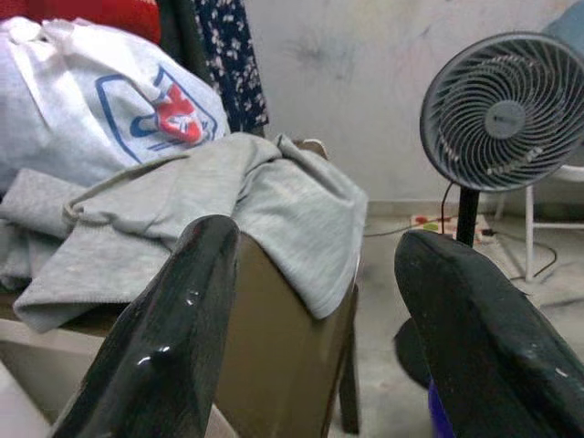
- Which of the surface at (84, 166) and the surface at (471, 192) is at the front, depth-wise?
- The surface at (84, 166).
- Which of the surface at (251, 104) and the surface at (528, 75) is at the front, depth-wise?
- The surface at (528, 75).
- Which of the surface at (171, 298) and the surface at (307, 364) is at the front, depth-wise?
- The surface at (171, 298).
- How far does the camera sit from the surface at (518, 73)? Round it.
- 61 cm.
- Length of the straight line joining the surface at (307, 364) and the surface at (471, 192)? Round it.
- 62 cm.
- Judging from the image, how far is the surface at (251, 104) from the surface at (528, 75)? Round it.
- 90 cm.
